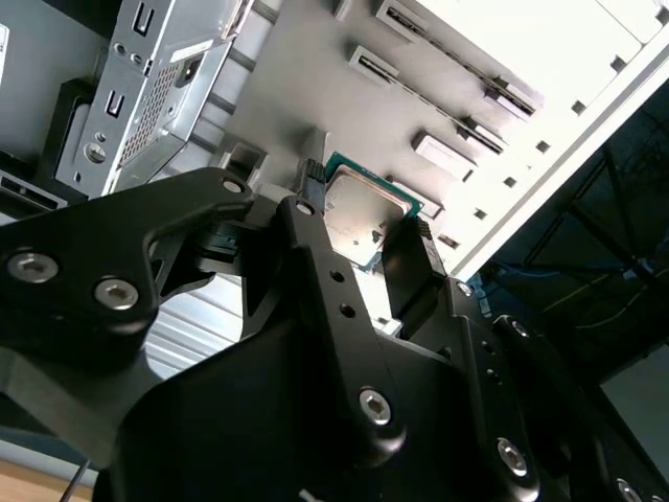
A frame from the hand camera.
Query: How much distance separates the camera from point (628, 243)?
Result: 1.05 meters.
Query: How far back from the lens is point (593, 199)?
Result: 1.26 meters.
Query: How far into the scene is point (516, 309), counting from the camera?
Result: 1.51 meters.
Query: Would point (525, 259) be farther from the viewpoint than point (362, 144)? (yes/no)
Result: Yes.
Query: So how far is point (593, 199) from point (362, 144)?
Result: 1.19 meters.
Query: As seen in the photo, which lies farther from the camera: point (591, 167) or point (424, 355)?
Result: Point (591, 167).
